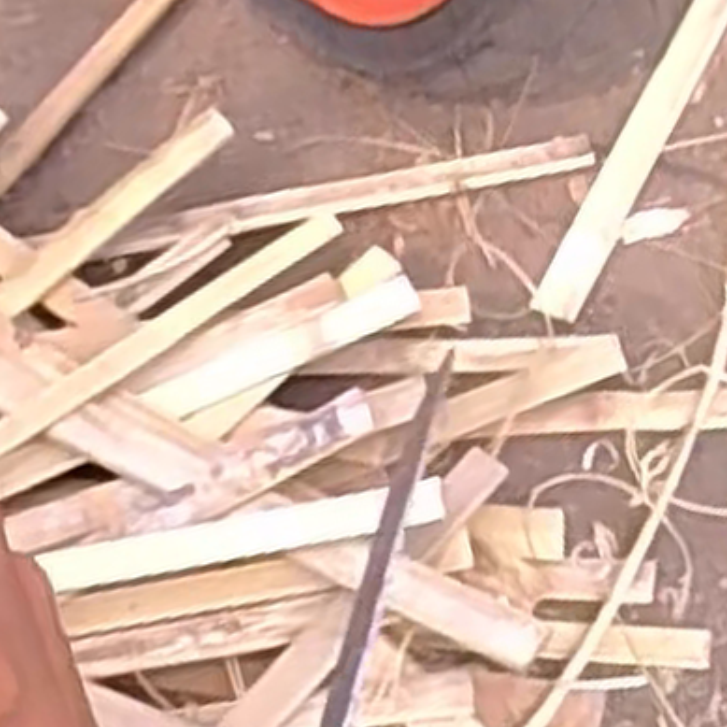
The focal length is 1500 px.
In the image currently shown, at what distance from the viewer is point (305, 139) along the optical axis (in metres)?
1.02

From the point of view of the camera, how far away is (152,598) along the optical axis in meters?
0.81

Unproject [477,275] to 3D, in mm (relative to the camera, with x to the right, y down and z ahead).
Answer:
(72, -55, 938)

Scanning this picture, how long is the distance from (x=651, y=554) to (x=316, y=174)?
0.34 meters

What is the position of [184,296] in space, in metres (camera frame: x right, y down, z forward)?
(-0.104, -0.040, 0.899)

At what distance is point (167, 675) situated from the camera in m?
0.82

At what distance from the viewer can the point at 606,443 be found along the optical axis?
867mm

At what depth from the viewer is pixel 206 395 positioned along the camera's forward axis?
2.836ft

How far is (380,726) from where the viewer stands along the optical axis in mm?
765

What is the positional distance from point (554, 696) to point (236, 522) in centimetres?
19.1

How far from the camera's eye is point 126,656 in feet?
2.65

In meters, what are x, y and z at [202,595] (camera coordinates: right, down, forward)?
(-0.083, 0.122, 0.814)

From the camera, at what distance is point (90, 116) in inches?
41.14

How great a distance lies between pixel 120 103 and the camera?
3.427ft

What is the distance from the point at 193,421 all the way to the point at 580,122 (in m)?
0.33

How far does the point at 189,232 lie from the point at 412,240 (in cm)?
13.9
